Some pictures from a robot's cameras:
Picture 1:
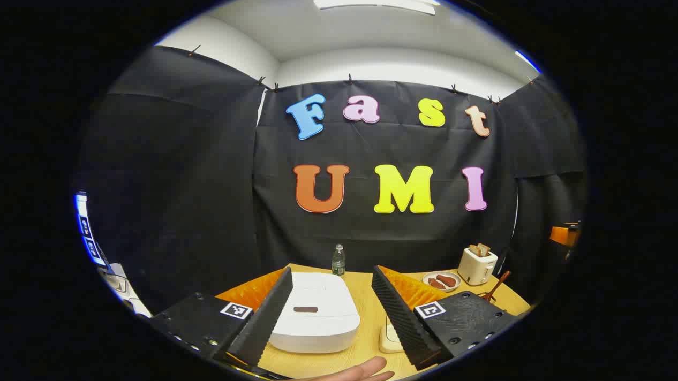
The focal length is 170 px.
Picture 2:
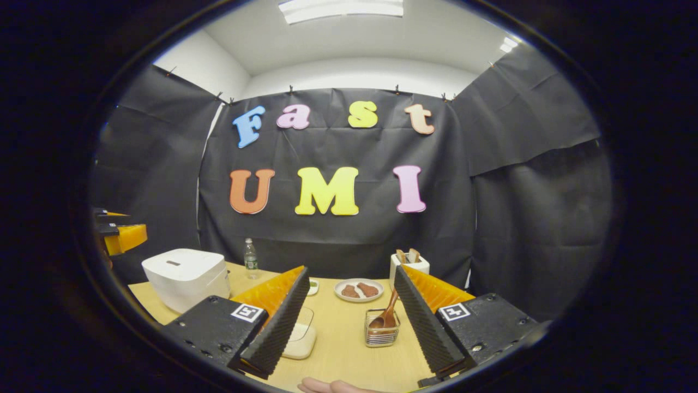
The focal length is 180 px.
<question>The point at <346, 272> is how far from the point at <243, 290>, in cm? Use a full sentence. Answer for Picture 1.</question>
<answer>The distance separating the point at <243, 290> and the point at <346, 272> is roughly 82.9 cm.</answer>
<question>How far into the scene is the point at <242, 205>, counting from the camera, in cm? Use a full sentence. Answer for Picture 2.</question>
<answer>From where the picture was taken, the point at <242, 205> is about 91.2 cm away.</answer>
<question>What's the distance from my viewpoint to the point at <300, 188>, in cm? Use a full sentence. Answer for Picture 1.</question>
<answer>The point at <300, 188> is at a depth of 96.6 cm.</answer>
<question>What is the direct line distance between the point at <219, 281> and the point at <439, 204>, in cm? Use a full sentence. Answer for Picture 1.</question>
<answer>The direct distance between the point at <219, 281> and the point at <439, 204> works out to 134.9 cm.</answer>
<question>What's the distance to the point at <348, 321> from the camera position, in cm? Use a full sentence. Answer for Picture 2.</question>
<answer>The distance from the camera to the point at <348, 321> is 40.2 cm.</answer>
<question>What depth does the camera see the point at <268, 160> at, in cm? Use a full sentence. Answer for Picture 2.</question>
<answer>Along the camera's viewing axis, the point at <268, 160> is 96.7 cm out.</answer>
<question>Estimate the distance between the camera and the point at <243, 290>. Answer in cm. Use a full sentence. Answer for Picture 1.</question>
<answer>The estimated depth of the point at <243, 290> from the camera is 9.1 cm.</answer>
